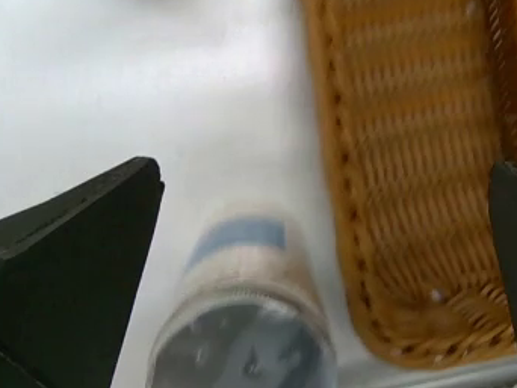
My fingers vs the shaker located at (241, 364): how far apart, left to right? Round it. 1 in to the left
